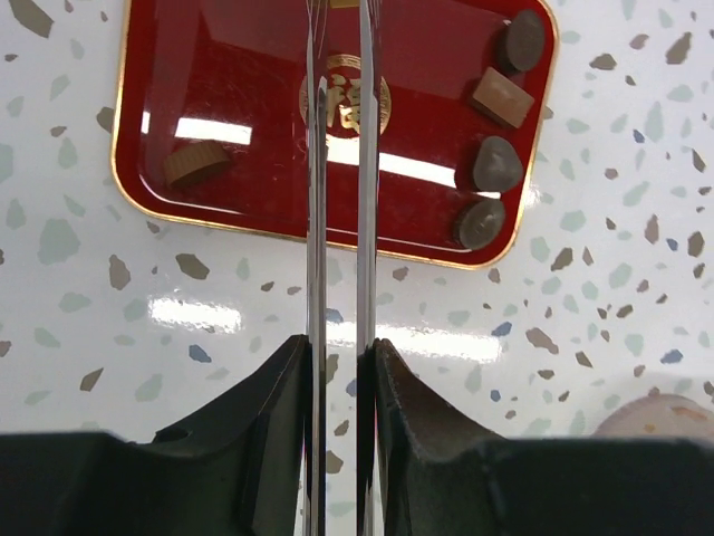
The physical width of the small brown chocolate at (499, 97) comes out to 2.3 cm.
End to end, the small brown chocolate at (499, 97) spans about 3.5 cm.
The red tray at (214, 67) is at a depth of 24.6 cm.
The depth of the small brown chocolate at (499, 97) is 25.9 cm.
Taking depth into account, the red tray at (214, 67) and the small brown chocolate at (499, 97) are 16.7 cm apart.
